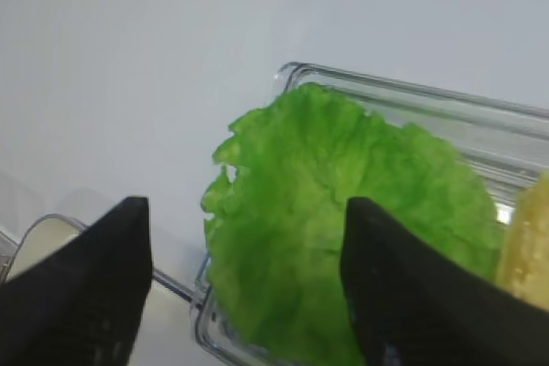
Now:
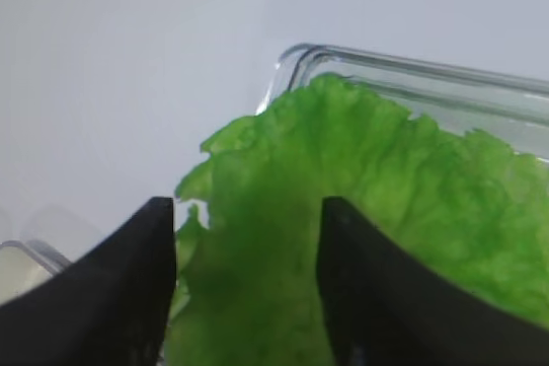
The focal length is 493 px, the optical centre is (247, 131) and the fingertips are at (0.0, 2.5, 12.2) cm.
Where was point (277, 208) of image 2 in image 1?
[280, 167]
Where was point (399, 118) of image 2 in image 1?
[358, 113]
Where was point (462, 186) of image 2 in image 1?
[400, 159]
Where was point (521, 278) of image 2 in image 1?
[437, 218]
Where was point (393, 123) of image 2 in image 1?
[354, 117]
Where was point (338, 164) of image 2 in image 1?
[318, 143]
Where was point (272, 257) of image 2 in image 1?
[277, 198]
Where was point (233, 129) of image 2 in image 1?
[250, 116]
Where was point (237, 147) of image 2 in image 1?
[254, 127]
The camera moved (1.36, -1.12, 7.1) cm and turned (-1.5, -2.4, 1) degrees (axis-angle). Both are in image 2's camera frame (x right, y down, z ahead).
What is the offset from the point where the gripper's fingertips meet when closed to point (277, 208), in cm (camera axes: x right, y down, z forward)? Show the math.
In image 1: (280, 167)
Lens distortion: small
With the camera's turn undone = (280, 167) rotated by (1.5, 2.4, -1) degrees = (301, 153)
Shift in y = 153 − 208 = -55 px
Pixels from centre = 153 − 131 = 22 px
Depth = (focal length × move down − pixels from centre × move ahead) ÷ shift = (493 × (-1.12) − 22 × 7.1) ÷ (-55) = (-552.16 − 156.2) ÷ (-55) = -708.36 ÷ (-55) = 12.9 cm
Right of the camera = (x − centre x) × depth ÷ focal length = (277 − 247) × 12.9 ÷ 493 = 0.8 cm
Down from the camera = (y − centre y) × depth ÷ focal length = (208 − 131) × 12.9 ÷ 493 = 2.0 cm
Offset = (right, down, depth) − fingertips = (0.8, 2.0, 12.9) − (0.0, 2.5, 12.2) = (0.8, -0.5, 0.7) cm
Is that point where the fingertips would close? maybe
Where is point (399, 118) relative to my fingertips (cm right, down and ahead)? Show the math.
In image 1: (358, 113)
Lens distortion: small
With the camera's turn undone = (358, 113) rotated by (1.5, 2.4, -1) degrees = (380, 98)
Shift in y = 98 − 118 = -20 px
Pixels from centre = 98 − 131 = -33 px
Depth = (focal length × move down − pixels from centre × move ahead) ÷ shift = (493 × (-1.12) − (-33) × 7.1) ÷ (-20) = (-552.16 − (-234.3)) ÷ (-20) = -317.86 ÷ (-20) = 15.9 cm
Right of the camera = (x − centre x) × depth ÷ focal length = (399 − 247) × 15.9 ÷ 493 = 4.9 cm
Down from the camera = (y − centre y) × depth ÷ focal length = (118 − 131) × 15.9 ÷ 493 = -0.4 cm
Offset = (right, down, depth) − fingertips = (4.9, -0.4, 15.9) − (0.0, 2.5, 12.2) = (4.9, -2.9, 3.7) cm
Is that point where the fingertips would close? no
